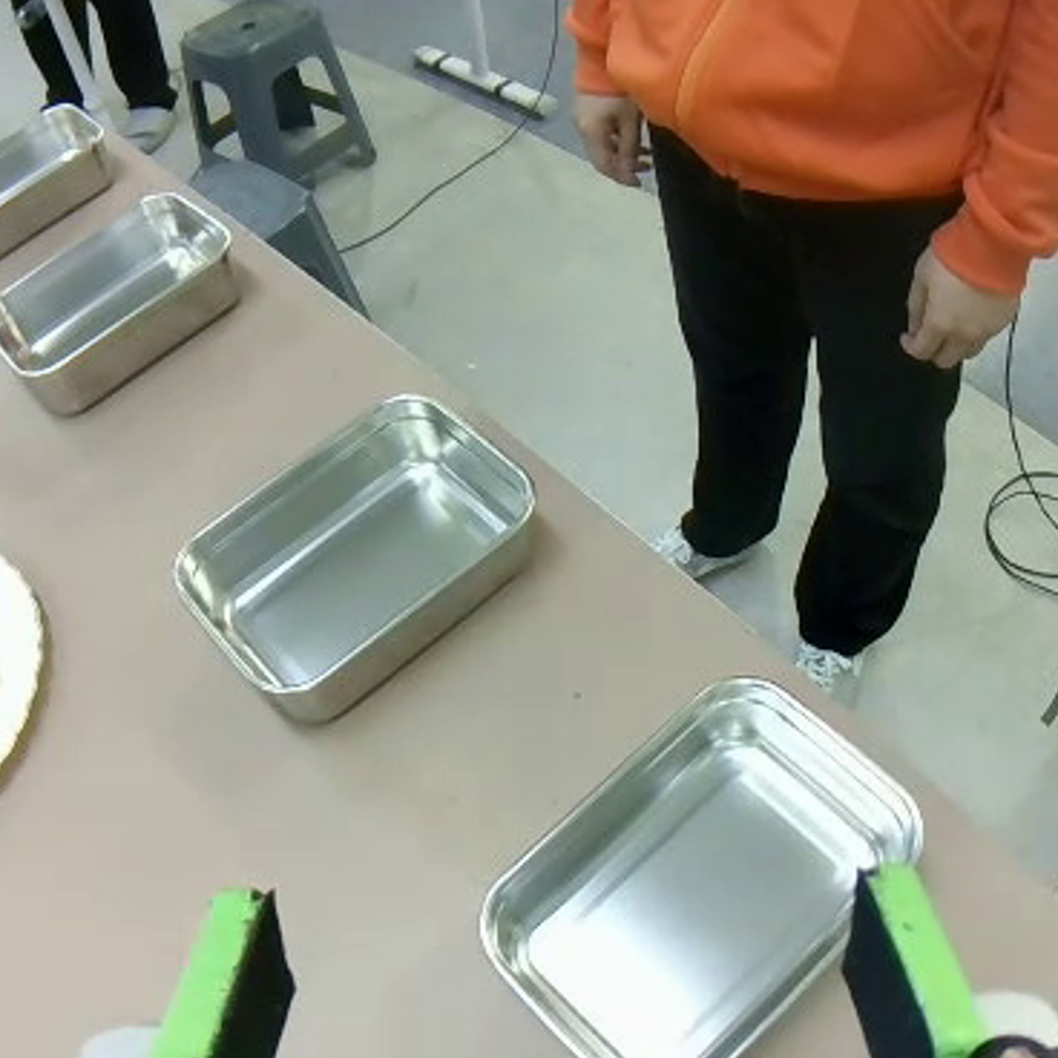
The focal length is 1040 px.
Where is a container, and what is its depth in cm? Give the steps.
Position in the image: (679, 907)
Endpoints: (555, 1032), (846, 742)
Apparent size = sqrt((846 - 555)^2 + (1032 - 742)^2) = 411 px
Physical size ≈ 18.4 cm
Distance from the camera = focal length * physical size / apparent size = 1040 * 18.4 / 411 = 46.6 cm
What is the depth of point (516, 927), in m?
0.459
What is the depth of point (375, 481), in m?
0.617
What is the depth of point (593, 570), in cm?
58.2
